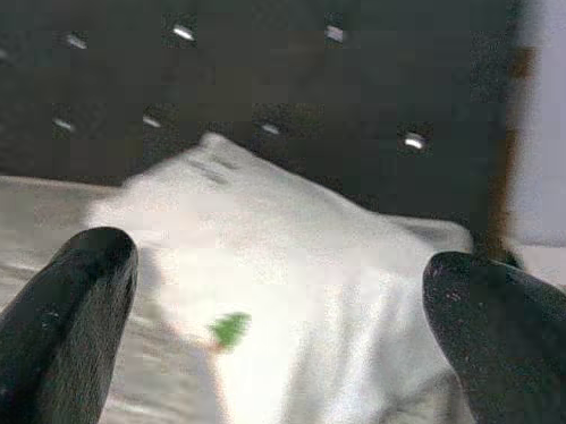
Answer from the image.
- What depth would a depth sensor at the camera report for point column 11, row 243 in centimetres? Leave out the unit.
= 92.6
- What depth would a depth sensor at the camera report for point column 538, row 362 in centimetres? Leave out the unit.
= 6.8
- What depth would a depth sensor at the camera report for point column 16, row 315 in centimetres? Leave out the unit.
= 6.6
